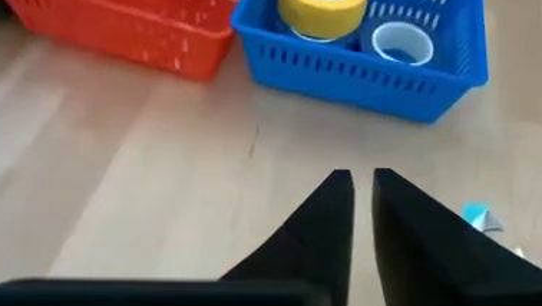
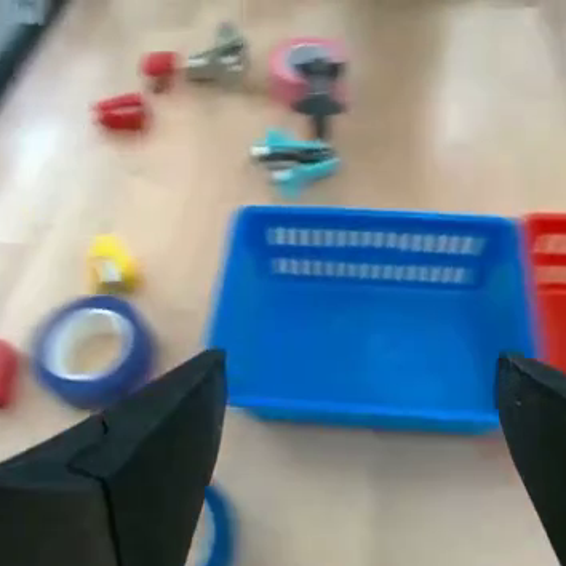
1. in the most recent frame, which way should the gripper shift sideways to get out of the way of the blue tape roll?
right
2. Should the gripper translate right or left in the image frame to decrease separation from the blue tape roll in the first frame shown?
right
